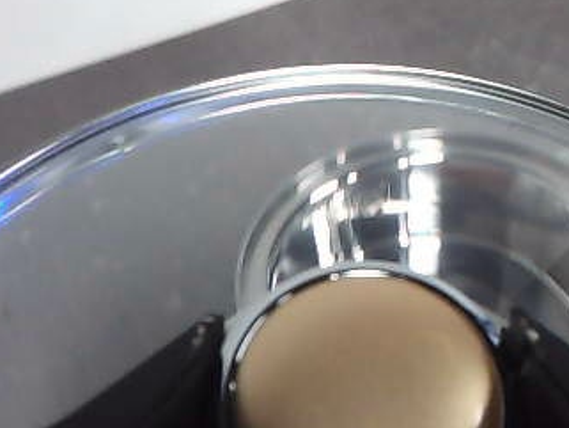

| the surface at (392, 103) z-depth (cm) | 20.8 |
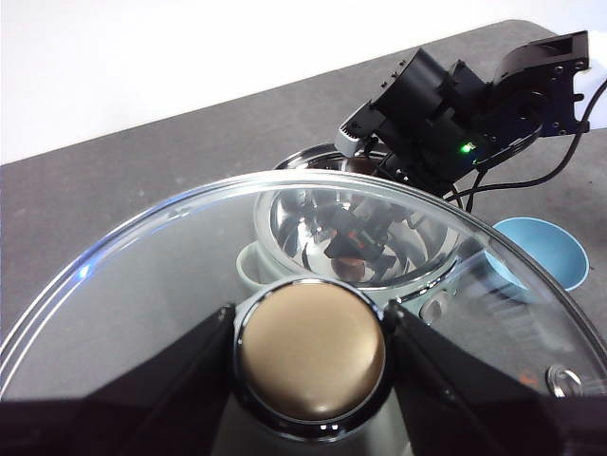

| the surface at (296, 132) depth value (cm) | 82.0 |
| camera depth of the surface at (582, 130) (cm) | 33.5 |
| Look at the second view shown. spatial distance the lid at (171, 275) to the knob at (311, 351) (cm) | 11.1 |
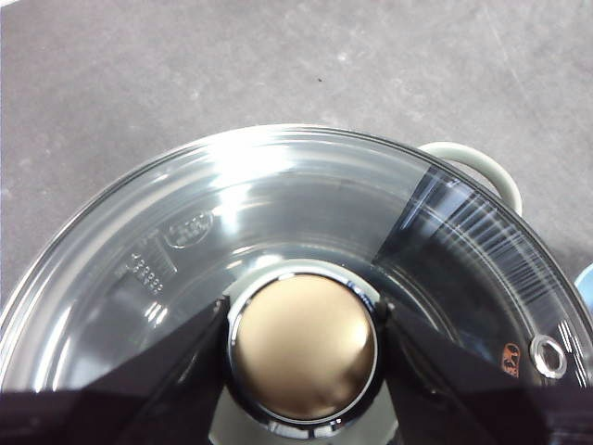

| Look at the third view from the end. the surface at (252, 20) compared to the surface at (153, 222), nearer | surface at (153, 222) |
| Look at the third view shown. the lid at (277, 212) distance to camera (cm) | 22.3 |
